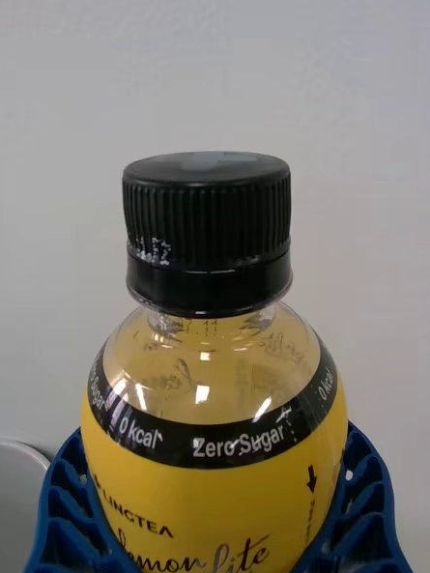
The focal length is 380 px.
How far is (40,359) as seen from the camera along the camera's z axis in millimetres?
263

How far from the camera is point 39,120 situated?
0.19 meters

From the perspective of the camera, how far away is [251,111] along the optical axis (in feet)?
0.56

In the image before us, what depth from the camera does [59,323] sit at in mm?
243

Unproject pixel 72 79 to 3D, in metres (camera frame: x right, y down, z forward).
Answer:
(-0.068, -0.098, 0.179)

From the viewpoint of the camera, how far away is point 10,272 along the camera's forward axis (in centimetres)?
23.4

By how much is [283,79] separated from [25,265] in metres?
0.18

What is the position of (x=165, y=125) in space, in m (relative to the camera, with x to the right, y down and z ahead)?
(-0.023, -0.076, 0.178)

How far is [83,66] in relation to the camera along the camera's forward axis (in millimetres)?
176

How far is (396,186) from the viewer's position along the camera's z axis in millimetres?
169

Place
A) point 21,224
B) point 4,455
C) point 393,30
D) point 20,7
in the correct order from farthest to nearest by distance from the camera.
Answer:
point 4,455 > point 21,224 > point 20,7 > point 393,30

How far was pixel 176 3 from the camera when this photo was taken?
0.16 meters

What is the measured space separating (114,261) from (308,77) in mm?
132

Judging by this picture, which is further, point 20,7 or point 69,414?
point 69,414

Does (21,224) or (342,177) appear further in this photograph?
(21,224)

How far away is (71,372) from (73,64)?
7.36 inches

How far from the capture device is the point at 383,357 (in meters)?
0.20

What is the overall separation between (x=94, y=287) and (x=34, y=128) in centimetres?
9.0

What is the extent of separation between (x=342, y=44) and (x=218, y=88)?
0.173 ft

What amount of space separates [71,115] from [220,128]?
2.94 inches

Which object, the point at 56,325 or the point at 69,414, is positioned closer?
the point at 56,325

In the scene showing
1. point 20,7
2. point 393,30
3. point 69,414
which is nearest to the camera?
point 393,30

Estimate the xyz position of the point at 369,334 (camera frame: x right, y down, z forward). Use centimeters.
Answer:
(8.2, 2.6, 20.2)
